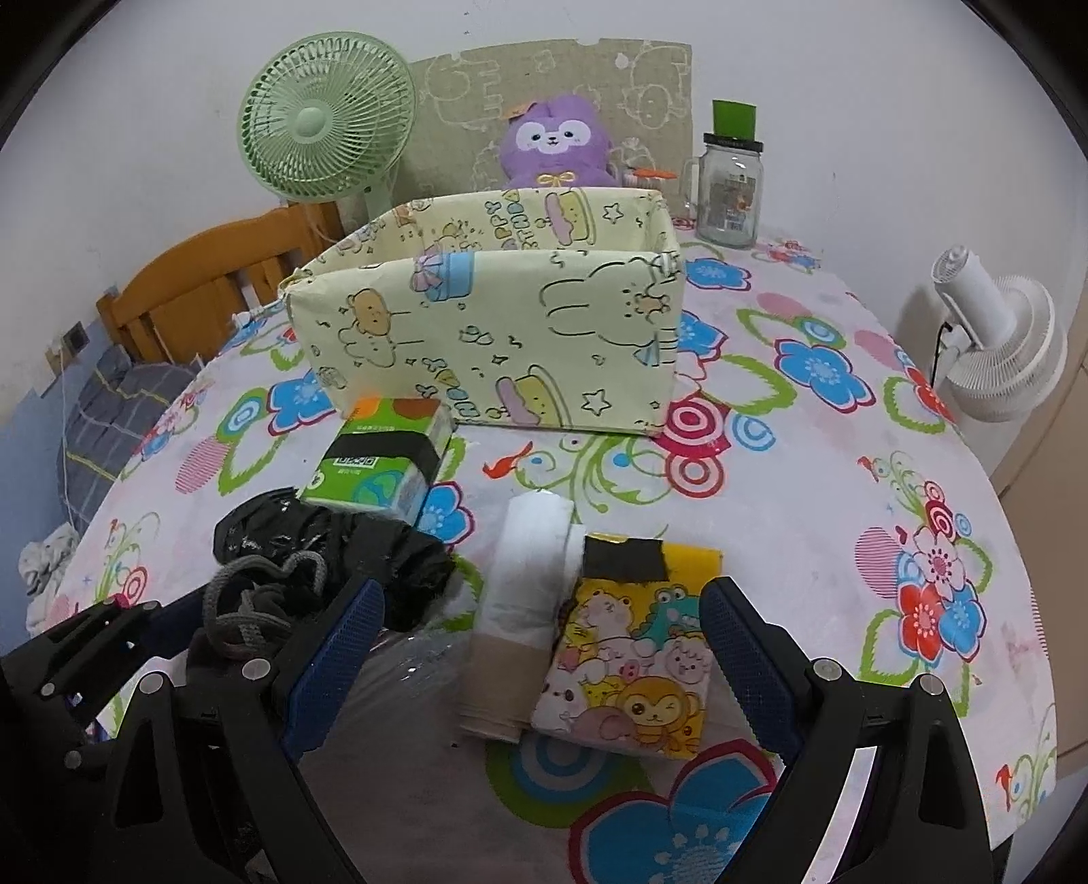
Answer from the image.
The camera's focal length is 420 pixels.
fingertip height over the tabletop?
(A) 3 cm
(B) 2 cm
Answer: (A)
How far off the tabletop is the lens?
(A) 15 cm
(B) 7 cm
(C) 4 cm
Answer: (A)
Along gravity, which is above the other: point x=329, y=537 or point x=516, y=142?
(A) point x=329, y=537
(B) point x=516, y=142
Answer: (B)
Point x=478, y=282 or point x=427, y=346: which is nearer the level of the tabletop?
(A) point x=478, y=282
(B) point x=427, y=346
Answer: (B)
